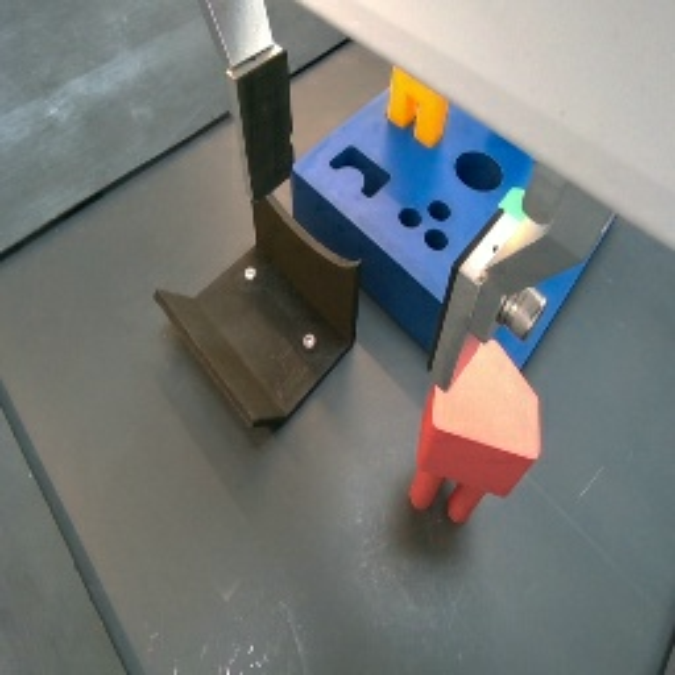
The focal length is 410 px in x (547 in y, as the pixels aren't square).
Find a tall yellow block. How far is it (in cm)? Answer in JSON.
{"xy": [412, 98], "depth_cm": 37.8}
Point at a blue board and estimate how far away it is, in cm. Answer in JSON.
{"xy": [394, 204], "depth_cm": 34.4}
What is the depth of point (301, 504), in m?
0.282
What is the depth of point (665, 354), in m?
0.343
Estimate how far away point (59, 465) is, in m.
0.290
